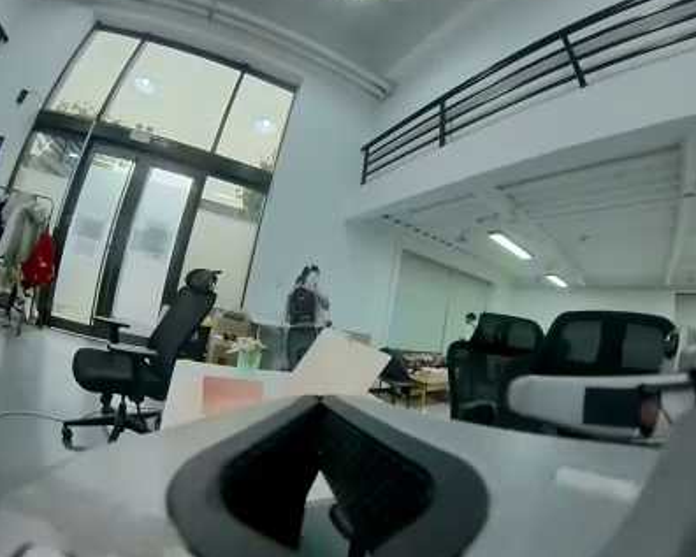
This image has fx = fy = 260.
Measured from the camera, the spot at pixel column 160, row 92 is 2.541 metres away.
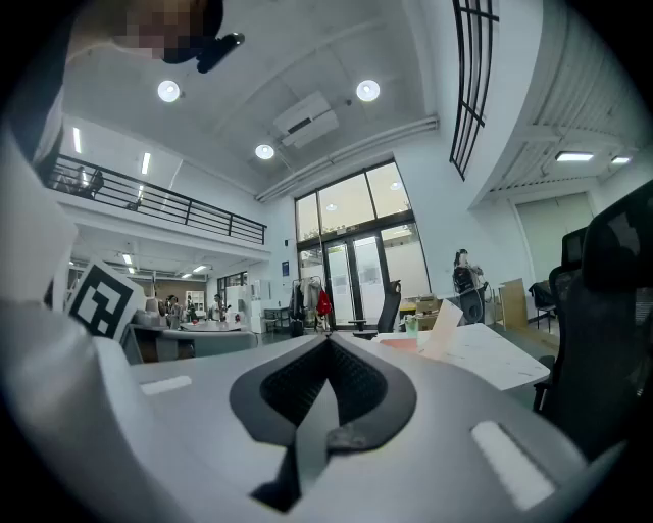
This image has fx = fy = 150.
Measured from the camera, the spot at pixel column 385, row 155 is 3.523 metres away.
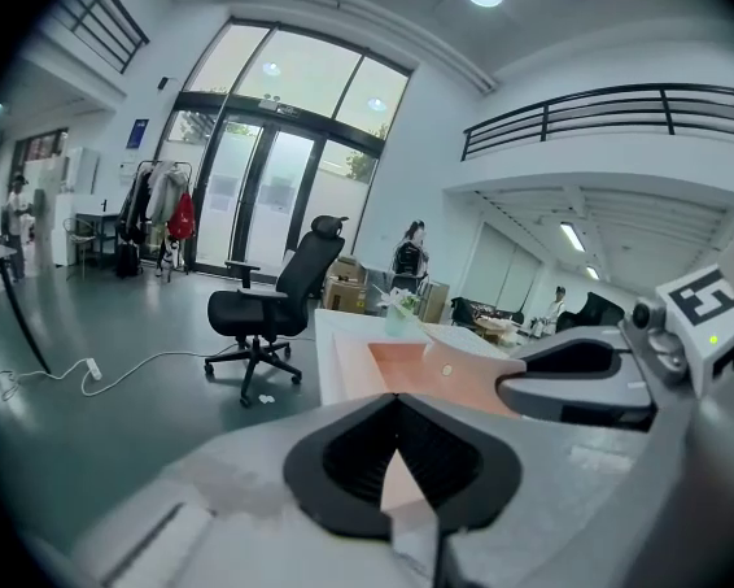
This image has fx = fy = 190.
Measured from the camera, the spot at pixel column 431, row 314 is 3.394 metres away.
